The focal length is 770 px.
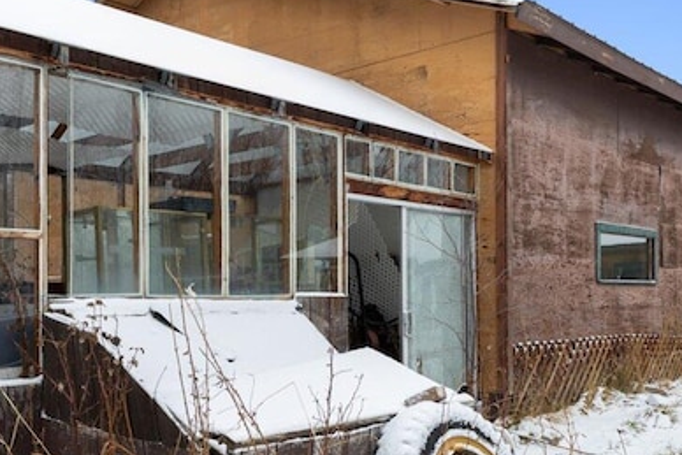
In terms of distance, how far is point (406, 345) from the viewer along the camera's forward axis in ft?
24.8

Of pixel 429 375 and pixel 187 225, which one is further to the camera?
pixel 429 375

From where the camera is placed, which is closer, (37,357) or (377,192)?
(37,357)

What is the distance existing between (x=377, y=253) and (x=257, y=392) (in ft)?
15.0

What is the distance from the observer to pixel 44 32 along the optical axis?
467 centimetres

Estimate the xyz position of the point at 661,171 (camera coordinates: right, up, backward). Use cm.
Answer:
(463, 81, -1140)

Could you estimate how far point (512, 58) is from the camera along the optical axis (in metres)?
8.55

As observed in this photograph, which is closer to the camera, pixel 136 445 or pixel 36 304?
pixel 136 445

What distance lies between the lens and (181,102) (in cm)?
562

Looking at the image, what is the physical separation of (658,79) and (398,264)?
4573 millimetres

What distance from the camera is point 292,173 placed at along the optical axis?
6.49 m

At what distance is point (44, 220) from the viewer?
4.54 meters

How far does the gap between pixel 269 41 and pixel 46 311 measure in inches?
279

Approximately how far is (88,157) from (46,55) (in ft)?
2.26

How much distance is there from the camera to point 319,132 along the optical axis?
22.2ft

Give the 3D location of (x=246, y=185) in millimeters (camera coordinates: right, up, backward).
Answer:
(-747, 334, -6103)

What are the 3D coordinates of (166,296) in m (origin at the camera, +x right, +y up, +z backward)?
(-1.21, -0.47, -5.31)

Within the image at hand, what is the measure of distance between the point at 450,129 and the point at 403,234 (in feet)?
5.70

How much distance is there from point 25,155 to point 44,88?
46 centimetres

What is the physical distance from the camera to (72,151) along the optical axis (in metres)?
4.89

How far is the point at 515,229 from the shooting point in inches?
334

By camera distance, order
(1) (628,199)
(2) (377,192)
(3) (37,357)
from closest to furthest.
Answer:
(3) (37,357) < (2) (377,192) < (1) (628,199)

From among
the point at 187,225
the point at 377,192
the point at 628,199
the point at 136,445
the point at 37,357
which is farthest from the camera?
the point at 628,199
